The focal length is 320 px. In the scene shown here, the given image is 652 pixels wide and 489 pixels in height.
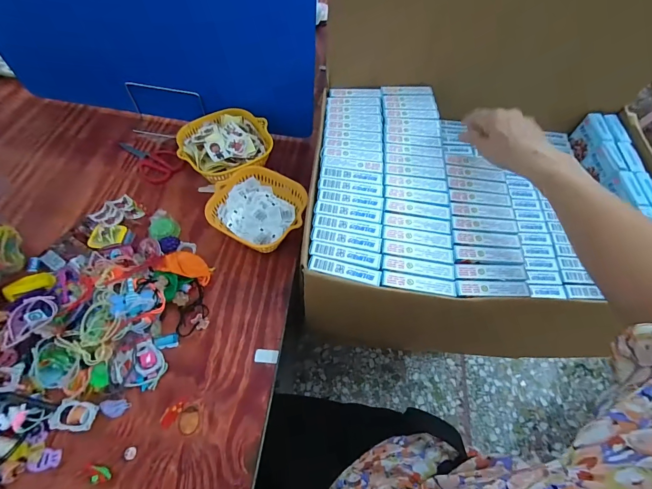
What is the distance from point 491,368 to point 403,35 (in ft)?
3.305

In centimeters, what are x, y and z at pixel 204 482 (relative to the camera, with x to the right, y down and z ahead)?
(-14.1, 27.5, 37.1)

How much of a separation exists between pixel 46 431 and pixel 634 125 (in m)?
0.968

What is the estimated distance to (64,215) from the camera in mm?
553

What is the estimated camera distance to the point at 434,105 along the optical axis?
55.1 centimetres

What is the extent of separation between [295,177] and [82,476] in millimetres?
526

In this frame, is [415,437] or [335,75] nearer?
[415,437]

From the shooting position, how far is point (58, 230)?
53.3 centimetres

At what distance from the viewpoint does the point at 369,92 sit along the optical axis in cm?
56.6

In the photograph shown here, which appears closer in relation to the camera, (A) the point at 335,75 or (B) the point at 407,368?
(A) the point at 335,75

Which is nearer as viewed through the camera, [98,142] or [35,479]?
[35,479]

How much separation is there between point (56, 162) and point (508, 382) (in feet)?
4.320

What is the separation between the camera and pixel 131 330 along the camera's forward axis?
0.430 meters

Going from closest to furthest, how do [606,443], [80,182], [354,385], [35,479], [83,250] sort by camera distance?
1. [606,443]
2. [35,479]
3. [83,250]
4. [80,182]
5. [354,385]

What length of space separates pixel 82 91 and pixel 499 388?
1.419 m

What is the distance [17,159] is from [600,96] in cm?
112.3

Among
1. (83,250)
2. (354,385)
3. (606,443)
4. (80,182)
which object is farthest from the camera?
(354,385)

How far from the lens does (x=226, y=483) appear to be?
0.373m

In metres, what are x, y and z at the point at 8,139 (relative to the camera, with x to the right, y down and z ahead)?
(-0.621, -0.205, 0.629)

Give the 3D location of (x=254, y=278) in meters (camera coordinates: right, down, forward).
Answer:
(-0.113, 0.054, 0.509)

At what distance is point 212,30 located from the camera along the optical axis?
897 mm

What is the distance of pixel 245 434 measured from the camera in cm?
39.6

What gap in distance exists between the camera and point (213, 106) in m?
1.002
